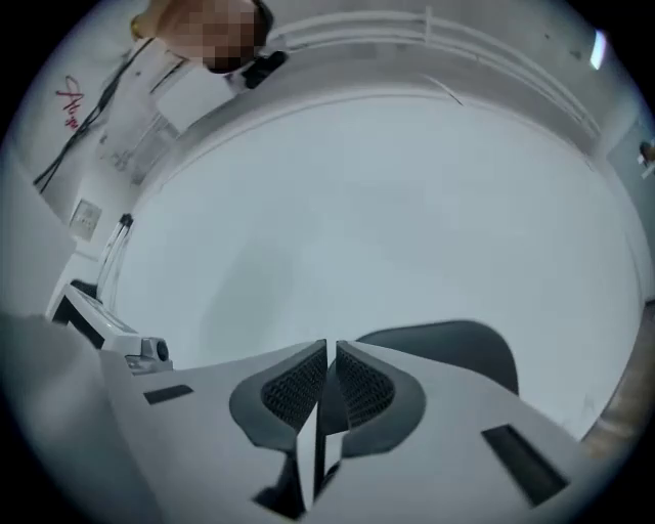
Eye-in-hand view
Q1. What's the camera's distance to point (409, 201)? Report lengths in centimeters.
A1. 35.5 cm

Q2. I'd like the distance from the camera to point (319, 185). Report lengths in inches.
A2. 16.8 in

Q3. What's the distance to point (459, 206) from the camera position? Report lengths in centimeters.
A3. 32.3 cm

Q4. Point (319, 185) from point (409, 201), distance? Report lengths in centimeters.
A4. 25.5 cm

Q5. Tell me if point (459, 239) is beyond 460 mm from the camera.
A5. nope

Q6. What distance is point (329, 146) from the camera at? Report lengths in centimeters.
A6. 48.1 cm

